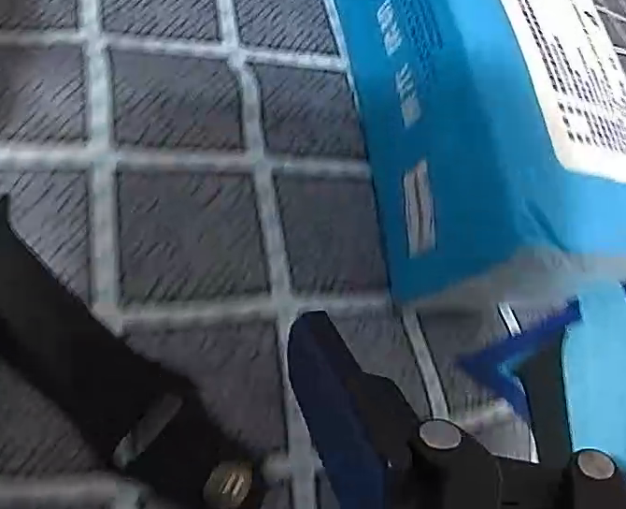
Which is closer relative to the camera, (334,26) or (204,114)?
(204,114)

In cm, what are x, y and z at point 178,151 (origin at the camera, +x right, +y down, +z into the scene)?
(-3.4, -2.7, 14.4)

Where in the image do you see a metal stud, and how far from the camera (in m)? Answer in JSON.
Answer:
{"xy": [230, 487], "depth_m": 0.125}

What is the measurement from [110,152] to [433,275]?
0.284ft

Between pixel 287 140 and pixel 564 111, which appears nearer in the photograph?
pixel 564 111

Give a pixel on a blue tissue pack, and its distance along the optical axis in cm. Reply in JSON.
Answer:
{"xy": [502, 77], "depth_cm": 12.9}

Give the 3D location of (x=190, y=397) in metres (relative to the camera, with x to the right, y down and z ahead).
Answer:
(-0.027, 0.033, 0.127)

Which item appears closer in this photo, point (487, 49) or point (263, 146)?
point (487, 49)

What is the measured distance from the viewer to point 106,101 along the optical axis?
137mm

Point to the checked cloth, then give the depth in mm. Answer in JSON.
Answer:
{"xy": [147, 86], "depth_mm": 145}

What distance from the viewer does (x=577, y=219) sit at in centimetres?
12.7

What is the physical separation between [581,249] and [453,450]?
0.066 metres

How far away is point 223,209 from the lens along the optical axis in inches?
5.71

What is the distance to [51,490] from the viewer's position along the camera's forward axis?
10.6cm

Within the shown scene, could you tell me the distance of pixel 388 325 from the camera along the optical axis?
0.524 feet

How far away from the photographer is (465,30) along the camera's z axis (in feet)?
0.432

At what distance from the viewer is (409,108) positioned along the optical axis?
15.4 cm

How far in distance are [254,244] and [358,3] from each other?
90 millimetres

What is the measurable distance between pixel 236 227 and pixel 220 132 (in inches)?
1.08

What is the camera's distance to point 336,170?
16.7cm
